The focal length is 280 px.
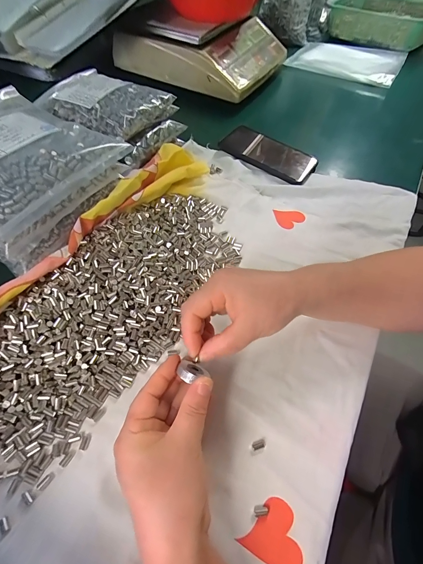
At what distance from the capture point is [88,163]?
13.24 inches

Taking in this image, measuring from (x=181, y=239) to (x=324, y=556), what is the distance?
33.8 cm

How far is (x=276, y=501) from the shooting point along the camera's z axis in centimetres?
23.3

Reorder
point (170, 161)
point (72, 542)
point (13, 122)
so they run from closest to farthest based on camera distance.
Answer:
point (72, 542) → point (13, 122) → point (170, 161)

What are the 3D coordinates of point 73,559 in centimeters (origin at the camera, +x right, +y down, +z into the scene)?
(-10.3, 20.8, 21.1)

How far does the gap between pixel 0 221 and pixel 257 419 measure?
1.031 ft

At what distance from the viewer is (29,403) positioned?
0.26 m

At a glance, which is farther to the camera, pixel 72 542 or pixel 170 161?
pixel 170 161

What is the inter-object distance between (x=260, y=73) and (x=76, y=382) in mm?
689

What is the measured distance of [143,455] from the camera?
0.19 m

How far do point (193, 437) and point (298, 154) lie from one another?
18.24 inches

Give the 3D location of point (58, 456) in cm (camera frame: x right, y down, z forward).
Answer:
(-13.4, 15.3, 24.7)

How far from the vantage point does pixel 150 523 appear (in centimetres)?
17.3

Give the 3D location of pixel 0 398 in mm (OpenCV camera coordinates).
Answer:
(-193, 106, 258)

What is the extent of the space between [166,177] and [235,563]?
0.42 meters

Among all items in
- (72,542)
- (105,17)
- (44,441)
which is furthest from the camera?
(105,17)

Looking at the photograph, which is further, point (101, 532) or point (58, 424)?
point (58, 424)

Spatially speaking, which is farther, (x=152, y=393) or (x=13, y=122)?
(x=13, y=122)

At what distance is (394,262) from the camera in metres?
0.29

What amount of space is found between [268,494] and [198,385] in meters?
0.11

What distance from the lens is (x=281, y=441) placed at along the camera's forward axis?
255 mm

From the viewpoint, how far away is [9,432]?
25.0 centimetres

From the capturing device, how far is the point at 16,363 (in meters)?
0.27
